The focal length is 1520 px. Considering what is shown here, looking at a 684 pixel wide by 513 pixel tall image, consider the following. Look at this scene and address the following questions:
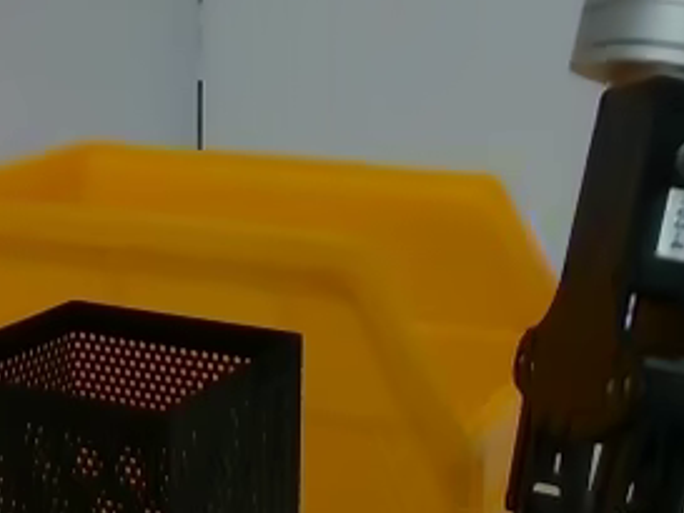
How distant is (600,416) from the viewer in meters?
0.38

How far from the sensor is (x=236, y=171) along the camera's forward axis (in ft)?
1.99

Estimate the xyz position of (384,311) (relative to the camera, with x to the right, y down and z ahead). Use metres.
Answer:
(0.012, 0.016, 0.452)

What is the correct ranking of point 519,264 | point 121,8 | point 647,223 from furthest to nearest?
point 121,8 > point 519,264 > point 647,223

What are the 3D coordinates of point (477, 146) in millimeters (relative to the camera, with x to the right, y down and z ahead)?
(78, -64, 899)

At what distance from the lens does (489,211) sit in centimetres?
57.3

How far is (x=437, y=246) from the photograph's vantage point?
0.58m

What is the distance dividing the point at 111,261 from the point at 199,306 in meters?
0.03

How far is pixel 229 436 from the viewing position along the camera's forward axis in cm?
35.7

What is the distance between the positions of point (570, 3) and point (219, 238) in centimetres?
44.9

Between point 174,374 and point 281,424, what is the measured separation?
0.04 meters

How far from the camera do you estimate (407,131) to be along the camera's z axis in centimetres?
91.1

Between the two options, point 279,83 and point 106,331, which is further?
point 279,83

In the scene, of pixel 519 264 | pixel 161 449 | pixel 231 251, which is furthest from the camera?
pixel 519 264

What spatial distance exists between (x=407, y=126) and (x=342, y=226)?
0.33 m

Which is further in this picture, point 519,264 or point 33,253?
point 519,264

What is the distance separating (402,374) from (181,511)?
5.12 inches

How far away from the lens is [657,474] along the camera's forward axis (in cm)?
37.9

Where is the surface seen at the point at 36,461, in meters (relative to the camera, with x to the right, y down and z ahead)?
(-0.070, 0.047, 0.345)

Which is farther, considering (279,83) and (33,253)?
(279,83)

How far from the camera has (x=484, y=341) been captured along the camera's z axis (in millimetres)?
579

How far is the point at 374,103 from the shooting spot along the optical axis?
913 millimetres

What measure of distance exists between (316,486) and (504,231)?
0.14 metres
